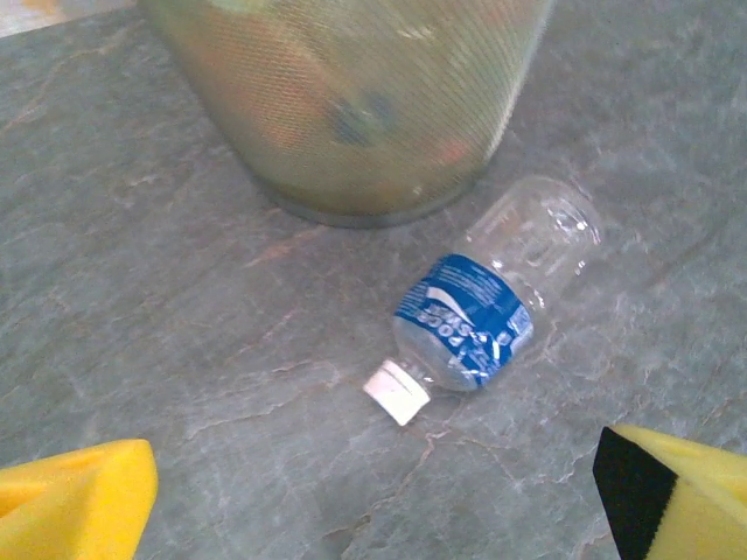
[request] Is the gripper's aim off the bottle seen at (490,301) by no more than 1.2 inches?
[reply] Nope.
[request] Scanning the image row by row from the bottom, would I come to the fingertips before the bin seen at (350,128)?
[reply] Yep.
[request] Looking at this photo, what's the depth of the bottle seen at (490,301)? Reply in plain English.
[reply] The depth of the bottle seen at (490,301) is 9.2 inches.
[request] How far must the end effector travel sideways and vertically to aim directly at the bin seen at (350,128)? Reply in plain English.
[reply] The horizontal and vertical correction to target the bin seen at (350,128) is 0.5 inches to the left and 1.6 inches up.
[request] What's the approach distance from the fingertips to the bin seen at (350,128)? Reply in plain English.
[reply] To be level with the bin seen at (350,128), the gripper must still advance 6.4 inches.
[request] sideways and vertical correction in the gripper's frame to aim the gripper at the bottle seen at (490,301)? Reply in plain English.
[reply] The in-plane displacement from the gripper axis to the bottle seen at (490,301) amounts to 2.3 inches to the right and 1.5 inches down.
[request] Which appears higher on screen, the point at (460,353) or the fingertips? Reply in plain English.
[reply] In the picture, the point at (460,353) appears higher than the fingertips.
